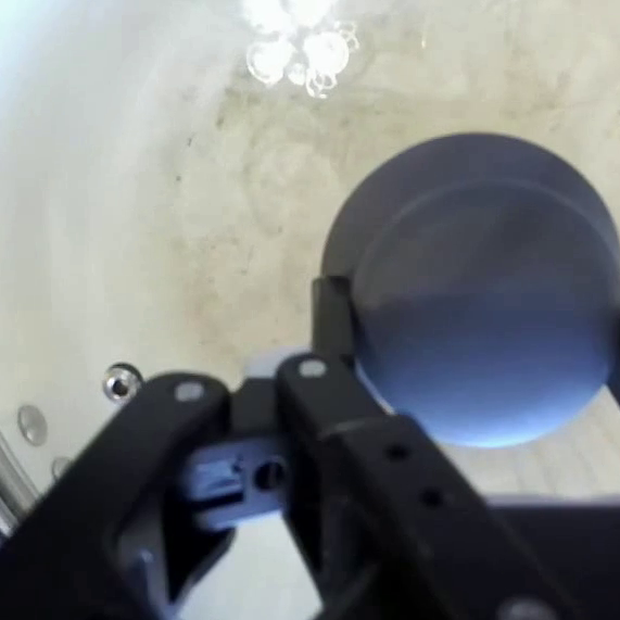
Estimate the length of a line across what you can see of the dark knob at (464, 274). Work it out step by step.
True size ≈ 6.3 cm
Endpoints: (356, 190), (605, 383)
Size in pixels = √((605 - 356)² + (383 - 190)²) = 315 px
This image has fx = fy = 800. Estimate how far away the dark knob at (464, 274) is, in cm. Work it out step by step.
Depth = focal length × true size / size in pixels = 800 × 6.3 / 315 = 16.0 cm
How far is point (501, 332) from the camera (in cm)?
15.3
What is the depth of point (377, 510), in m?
0.087
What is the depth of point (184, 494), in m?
0.109
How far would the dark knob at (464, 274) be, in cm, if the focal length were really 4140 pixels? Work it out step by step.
Depth = focal length × true size / size in pixels = 4140 × 6.3 / 315 = 82.8 cm
